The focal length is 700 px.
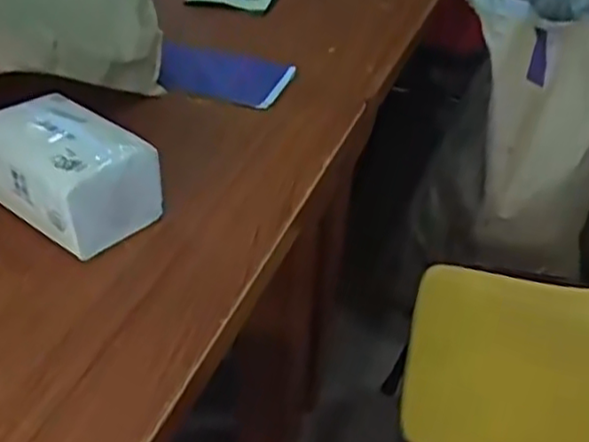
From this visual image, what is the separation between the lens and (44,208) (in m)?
0.531

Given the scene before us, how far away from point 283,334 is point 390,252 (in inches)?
19.30

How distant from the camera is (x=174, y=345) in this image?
479 millimetres

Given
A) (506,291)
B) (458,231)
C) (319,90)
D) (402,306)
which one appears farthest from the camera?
(402,306)

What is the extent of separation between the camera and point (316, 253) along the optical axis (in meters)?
0.893

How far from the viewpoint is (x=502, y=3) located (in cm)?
102.6

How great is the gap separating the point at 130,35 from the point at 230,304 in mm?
350

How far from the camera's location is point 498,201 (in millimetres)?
1103

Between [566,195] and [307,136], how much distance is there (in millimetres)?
566

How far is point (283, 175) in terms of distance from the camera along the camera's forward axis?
25.72 inches

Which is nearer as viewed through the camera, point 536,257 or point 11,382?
point 11,382

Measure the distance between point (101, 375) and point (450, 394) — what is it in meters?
0.444

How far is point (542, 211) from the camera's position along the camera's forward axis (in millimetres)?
1106

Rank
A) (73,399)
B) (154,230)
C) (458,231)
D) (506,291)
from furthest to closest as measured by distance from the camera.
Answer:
1. (458,231)
2. (506,291)
3. (154,230)
4. (73,399)

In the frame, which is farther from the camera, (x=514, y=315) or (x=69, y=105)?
(x=514, y=315)

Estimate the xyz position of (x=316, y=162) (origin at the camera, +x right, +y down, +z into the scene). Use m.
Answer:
(0.021, -0.056, 0.670)

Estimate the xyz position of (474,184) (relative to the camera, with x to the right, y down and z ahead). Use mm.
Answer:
(284, -58, 1092)

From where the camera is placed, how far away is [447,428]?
0.749m

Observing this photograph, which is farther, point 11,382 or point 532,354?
point 532,354

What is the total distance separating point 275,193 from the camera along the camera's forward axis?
62.6 centimetres

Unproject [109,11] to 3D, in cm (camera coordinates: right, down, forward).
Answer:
(-18.7, -21.3, 71.1)

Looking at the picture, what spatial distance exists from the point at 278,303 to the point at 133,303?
347 millimetres

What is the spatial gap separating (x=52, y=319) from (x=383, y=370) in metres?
0.946
